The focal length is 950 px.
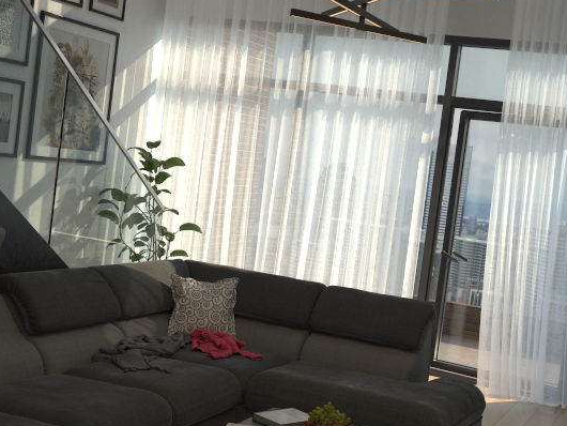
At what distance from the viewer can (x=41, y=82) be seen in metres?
4.78

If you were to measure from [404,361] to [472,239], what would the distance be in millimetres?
2236

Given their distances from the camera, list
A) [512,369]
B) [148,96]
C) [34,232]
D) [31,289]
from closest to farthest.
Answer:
1. [31,289]
2. [34,232]
3. [512,369]
4. [148,96]

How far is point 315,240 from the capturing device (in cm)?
711

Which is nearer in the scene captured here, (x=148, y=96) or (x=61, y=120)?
(x=61, y=120)

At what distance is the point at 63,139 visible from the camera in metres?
4.99

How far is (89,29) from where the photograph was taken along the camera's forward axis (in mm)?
6888

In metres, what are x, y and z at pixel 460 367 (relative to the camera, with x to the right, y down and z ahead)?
(1.32, 1.16, 7.02)

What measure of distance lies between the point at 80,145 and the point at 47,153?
27 cm

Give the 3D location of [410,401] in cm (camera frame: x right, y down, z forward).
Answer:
(59, 87, 436)

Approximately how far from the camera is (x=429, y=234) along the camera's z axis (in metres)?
6.94

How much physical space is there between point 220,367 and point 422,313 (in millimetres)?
1156

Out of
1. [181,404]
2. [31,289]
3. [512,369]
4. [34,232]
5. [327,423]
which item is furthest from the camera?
[512,369]

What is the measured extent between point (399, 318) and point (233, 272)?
1.09 m

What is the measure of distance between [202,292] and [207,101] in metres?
2.49

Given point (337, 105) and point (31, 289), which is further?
point (337, 105)

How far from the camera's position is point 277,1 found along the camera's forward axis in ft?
23.7

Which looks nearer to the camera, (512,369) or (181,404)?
(181,404)

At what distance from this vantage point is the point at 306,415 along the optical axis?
4.07 meters

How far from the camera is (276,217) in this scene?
723cm

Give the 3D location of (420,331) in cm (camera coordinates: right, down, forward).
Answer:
(74, 64, 506)

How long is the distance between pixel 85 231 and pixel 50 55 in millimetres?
996

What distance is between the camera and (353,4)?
11.6 ft
